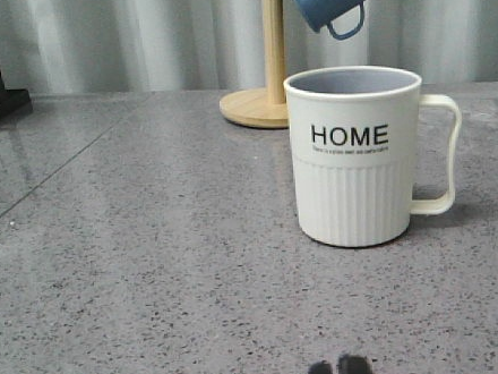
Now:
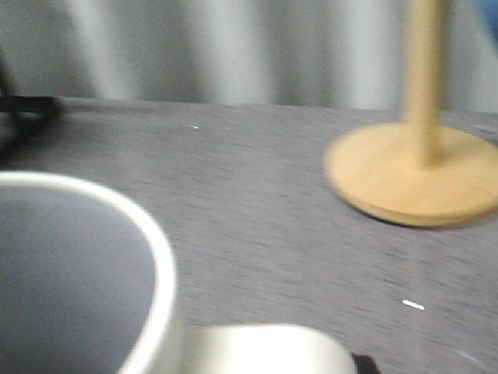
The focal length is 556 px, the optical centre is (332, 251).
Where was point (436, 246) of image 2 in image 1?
[283, 134]
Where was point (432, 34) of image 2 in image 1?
[270, 18]
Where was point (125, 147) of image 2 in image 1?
[81, 112]
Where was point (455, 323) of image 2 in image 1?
[288, 155]
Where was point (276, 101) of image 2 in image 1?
[185, 88]
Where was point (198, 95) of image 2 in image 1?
[129, 88]
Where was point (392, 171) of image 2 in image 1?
[259, 105]
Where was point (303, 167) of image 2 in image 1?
[204, 112]
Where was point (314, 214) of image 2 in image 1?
[211, 129]
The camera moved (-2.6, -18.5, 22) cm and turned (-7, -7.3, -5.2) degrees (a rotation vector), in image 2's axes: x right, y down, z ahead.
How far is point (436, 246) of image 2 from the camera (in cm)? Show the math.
Same point in image 1: (283, 134)
Lens distortion: small
Corrected for the turn = (283, 134) rotated by (7, 7.3, 5.2) degrees = (368, 60)
Shift in y = 60 − 246 = -186 px
Pixels from centre = 60 − 251 = -191 px
Depth = (focal length × move down − pixels from centre × move ahead) ÷ shift = (556 × (-18.5) − (-191) × 22) ÷ (-186) = (-10286 − (-4202)) ÷ (-186) = -6084 ÷ (-186) = 32.7 cm
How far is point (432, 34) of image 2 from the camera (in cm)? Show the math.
Same point in image 1: (270, 18)
Lens distortion: small
Corrected for the turn = (270, 18) rotated by (7, 7.3, 5.2) degrees = (365, -67)
Shift in y = -67 − 34 = -101 px
Pixels from centre = -67 − 251 = -318 px
Depth = (focal length × move down − pixels from centre × move ahead) ÷ shift = (556 × (-18.5) − (-318) × 22) ÷ (-101) = (-10286 − (-6996)) ÷ (-101) = -3290 ÷ (-101) = 32.6 cm
